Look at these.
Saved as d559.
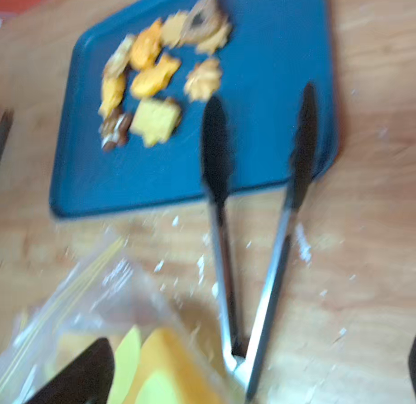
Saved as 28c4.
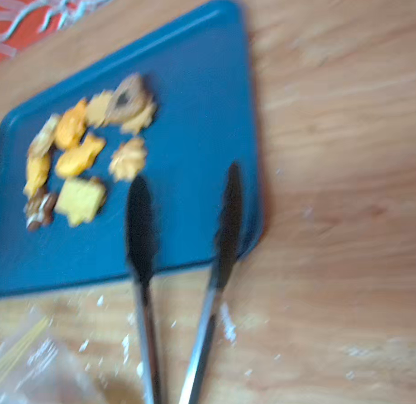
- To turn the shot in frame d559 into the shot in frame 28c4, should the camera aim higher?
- yes
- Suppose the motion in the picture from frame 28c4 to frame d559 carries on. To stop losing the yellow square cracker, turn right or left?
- right
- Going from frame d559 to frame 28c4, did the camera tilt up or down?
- up
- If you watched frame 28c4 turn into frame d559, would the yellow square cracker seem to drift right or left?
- right
